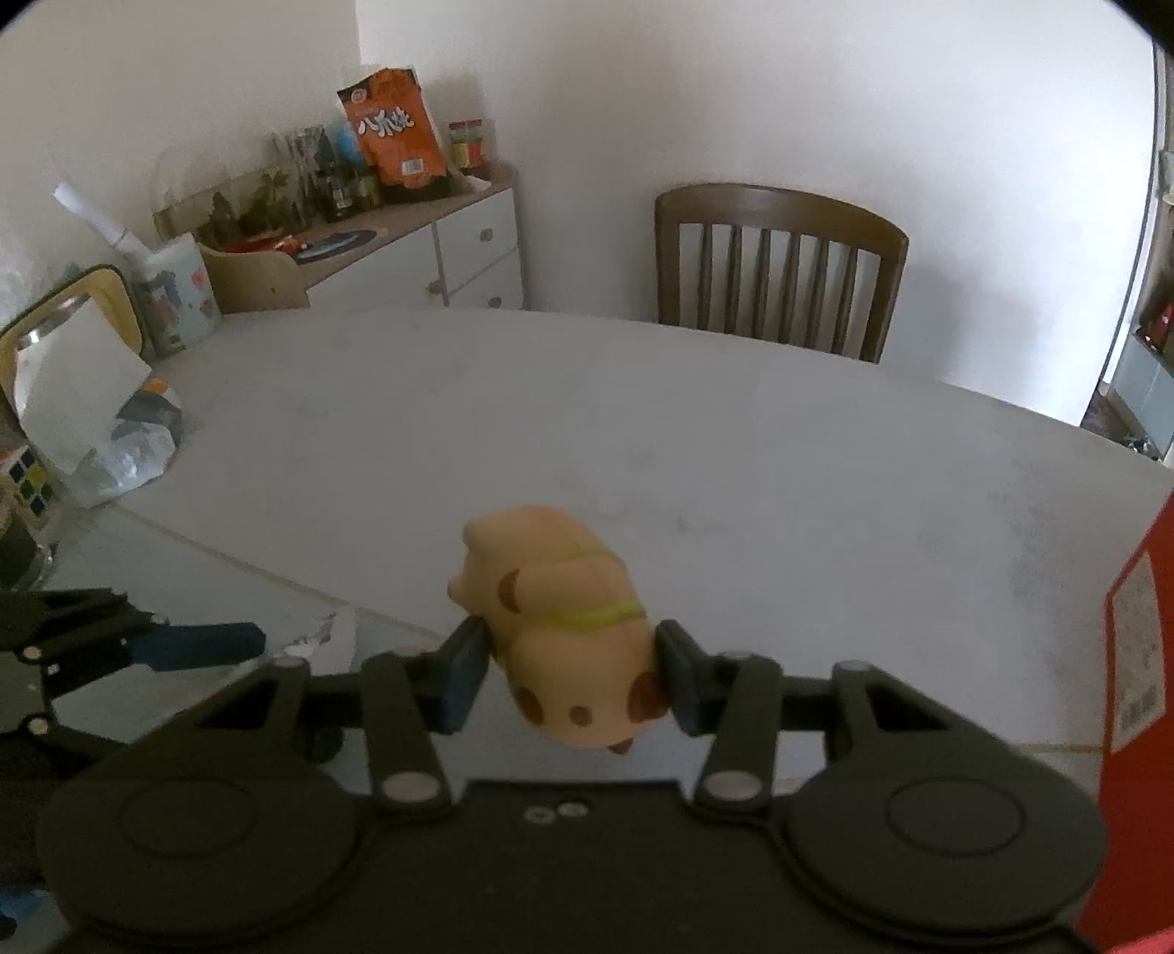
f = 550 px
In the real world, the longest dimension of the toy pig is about 0.07 m.
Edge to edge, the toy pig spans 0.04 m.
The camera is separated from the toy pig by 0.12 m.
